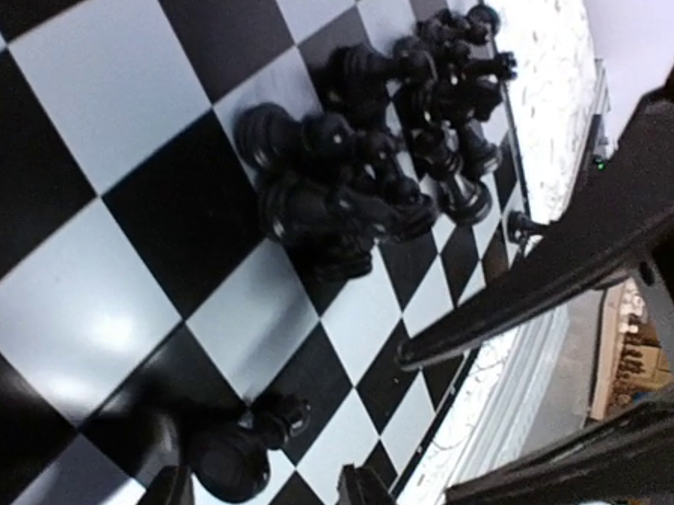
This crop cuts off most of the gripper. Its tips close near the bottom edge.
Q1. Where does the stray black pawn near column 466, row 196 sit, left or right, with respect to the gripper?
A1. right

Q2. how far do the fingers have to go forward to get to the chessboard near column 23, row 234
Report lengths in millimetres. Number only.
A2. 9

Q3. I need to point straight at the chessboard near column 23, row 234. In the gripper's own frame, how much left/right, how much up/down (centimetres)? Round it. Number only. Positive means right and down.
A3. (-4, -5)

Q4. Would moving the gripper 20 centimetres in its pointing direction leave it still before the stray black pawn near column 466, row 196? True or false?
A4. false

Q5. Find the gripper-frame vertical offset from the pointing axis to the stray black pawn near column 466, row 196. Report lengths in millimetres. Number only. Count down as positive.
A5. -24

